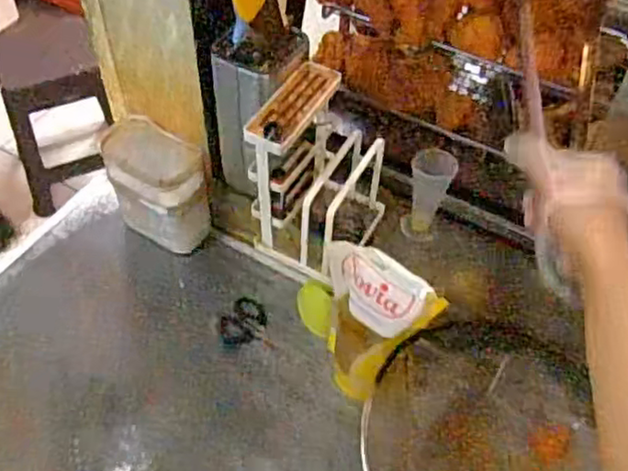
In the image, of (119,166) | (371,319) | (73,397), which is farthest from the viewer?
(119,166)

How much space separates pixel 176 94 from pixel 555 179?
1.650ft

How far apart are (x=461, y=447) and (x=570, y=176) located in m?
0.367

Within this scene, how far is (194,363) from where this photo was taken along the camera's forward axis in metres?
0.873

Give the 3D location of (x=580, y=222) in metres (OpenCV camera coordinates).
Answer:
(0.212, -0.011, 0.534)

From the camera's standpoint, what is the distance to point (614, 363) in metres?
0.510

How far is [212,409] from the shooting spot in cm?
83.6

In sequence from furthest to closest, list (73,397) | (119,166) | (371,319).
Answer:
(119,166) > (73,397) > (371,319)

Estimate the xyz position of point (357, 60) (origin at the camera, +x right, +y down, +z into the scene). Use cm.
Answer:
(6.6, -26.8, 99.7)

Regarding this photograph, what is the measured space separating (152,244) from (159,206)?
0.399 feet

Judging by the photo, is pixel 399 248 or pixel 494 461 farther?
pixel 399 248

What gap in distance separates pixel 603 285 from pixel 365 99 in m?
0.548

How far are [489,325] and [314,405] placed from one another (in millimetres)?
238

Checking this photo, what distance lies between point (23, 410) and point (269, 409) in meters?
0.304

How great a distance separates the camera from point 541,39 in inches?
32.95

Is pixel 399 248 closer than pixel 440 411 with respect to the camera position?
No

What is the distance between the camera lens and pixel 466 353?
81.1 centimetres

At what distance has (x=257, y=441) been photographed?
817mm

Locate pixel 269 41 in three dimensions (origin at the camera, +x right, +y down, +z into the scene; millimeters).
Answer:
(-52, -228, 762)

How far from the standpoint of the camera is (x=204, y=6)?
736mm

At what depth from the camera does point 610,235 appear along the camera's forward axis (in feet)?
1.736

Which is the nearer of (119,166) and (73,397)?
(73,397)

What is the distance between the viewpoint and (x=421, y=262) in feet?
2.955
